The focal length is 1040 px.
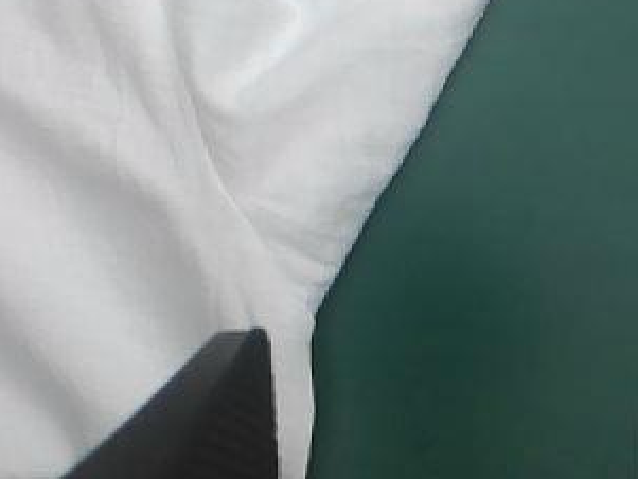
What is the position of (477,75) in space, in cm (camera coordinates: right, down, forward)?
(4.7, -4.9, 30.7)

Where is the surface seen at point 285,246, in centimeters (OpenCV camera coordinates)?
(-1.0, 0.2, 30.4)

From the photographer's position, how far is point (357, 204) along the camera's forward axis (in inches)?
11.69

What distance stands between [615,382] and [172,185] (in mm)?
141

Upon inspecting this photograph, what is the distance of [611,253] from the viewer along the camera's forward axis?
30.5cm

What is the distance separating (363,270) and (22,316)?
97 mm

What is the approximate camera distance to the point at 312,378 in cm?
31.2

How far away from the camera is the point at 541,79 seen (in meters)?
0.31

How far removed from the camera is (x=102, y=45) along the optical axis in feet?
1.02

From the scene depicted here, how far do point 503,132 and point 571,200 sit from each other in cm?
2.9

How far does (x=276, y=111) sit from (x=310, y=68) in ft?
0.05

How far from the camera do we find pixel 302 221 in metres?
0.30

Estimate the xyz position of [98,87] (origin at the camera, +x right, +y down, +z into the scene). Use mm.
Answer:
(-63, -44, 310)

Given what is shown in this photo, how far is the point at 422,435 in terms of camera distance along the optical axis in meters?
0.31

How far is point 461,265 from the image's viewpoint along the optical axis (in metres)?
0.31

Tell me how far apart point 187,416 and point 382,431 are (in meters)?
0.22

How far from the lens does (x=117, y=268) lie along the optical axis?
1.016 feet

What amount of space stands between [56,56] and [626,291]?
0.18 metres
